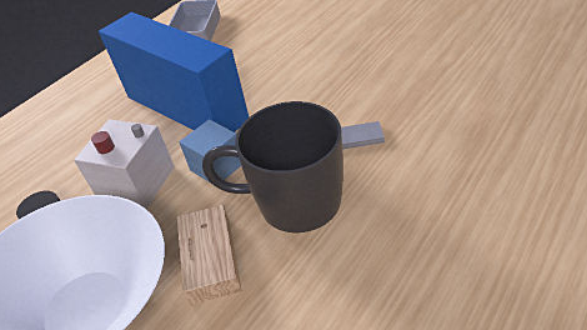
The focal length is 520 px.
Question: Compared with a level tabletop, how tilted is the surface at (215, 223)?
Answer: 0°

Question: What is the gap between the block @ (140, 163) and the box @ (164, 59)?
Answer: 5 cm

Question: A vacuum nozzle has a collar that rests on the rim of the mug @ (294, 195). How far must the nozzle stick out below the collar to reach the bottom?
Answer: 8 cm

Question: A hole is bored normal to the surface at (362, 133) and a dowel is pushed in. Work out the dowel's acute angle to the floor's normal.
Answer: 0°

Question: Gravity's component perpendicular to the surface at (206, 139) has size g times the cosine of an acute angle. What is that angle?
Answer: 0°

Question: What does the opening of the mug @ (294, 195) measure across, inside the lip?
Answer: 9 cm

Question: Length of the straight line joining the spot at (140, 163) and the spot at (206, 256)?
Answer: 12 cm

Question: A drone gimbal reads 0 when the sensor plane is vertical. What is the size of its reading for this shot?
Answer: 44°

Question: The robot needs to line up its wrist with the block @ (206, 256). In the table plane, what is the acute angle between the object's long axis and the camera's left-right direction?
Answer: 77°

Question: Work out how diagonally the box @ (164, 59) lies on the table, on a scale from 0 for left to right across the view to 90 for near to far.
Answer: 39°

